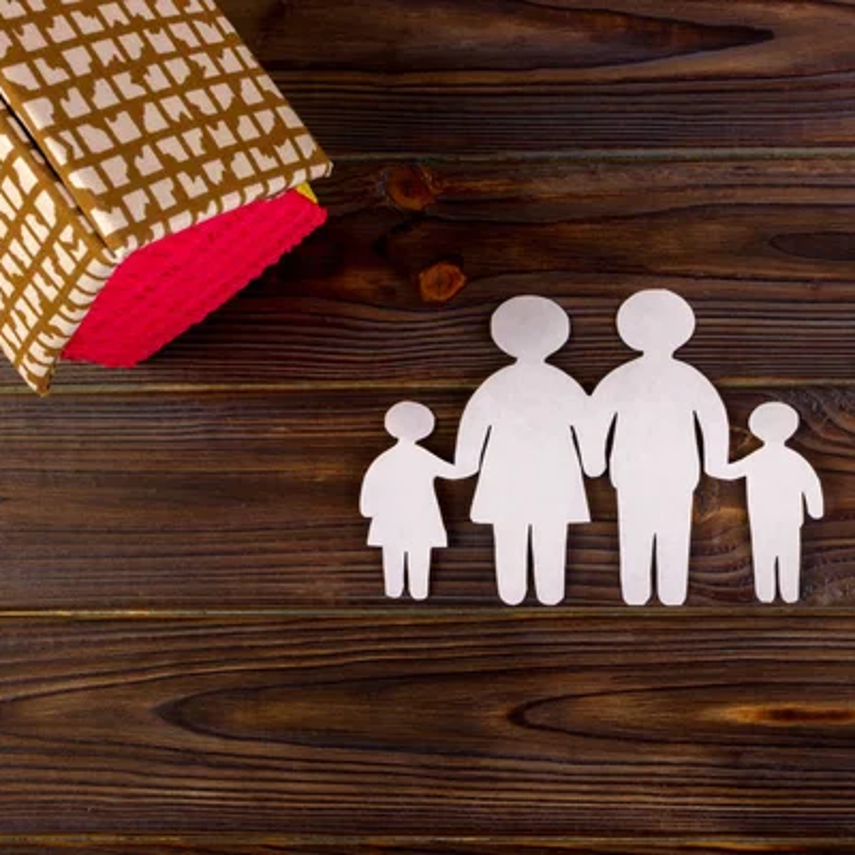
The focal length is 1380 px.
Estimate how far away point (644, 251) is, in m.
0.46
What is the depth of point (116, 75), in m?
0.37
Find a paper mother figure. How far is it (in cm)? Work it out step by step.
Location: (526, 449)
Edges: (524, 597), (526, 298)
Size in the image = √((526 - 524)² + (597 - 298)²) = 299 px
True size ≈ 9.7 cm
Distance = focal length × true size / size in the image = 1380 × 9.7 / 299 = 44.8 cm
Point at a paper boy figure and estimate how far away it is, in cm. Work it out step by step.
Location: (776, 501)
Edges: (774, 405), (785, 601)
Size in the image = √((785 - 774)² + (601 - 405)²) = 196 px
True size ≈ 6.4 cm
Distance = focal length × true size / size in the image = 1380 × 6.4 / 196 = 45.1 cm
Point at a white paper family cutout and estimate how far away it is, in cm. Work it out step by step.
Location: (593, 441)
Edges: (366, 475), (802, 458)
Size in the image = √((802 - 366)² + (475 - 458)²) = 436 px
True size ≈ 14.2 cm
Distance = focal length × true size / size in the image = 1380 × 14.2 / 436 = 44.9 cm
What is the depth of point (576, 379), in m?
0.45
